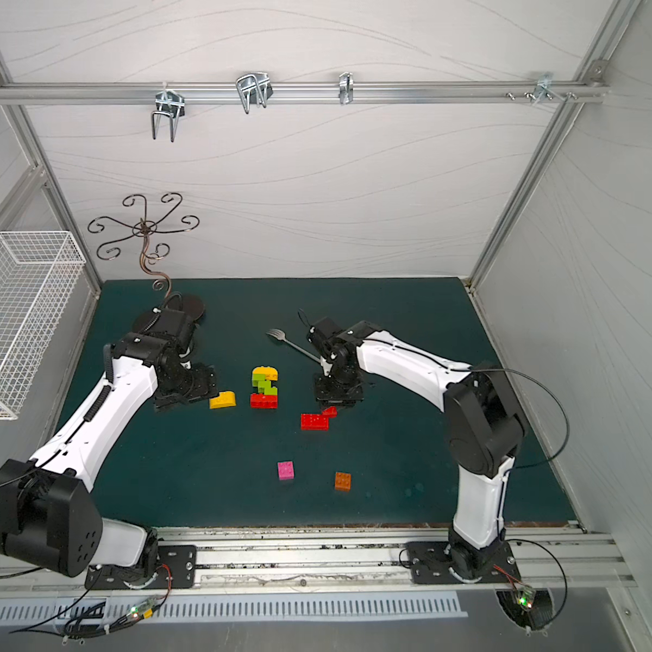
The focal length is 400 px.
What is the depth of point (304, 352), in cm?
107.3
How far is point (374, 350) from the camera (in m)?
0.64
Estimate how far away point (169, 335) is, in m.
0.65
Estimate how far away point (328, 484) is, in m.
0.85
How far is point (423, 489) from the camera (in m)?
0.85
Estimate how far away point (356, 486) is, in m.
0.84
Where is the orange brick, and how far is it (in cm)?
(343, 480), 84.1 cm
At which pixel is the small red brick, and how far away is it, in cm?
(259, 401), 95.9 cm
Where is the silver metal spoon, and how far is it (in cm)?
(274, 332), 110.7 cm
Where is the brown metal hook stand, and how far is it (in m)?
(190, 308), 1.139 m
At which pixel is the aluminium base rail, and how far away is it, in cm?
(556, 559), 68.7 cm
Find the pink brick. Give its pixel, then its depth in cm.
(286, 470), 85.7 cm
